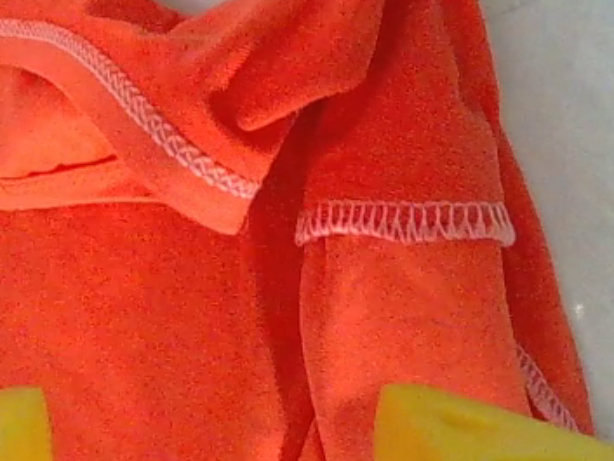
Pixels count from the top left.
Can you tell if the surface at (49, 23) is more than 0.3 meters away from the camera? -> no
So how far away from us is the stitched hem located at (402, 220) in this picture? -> 0.135 meters
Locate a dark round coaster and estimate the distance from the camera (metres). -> can't see any dark round coaster
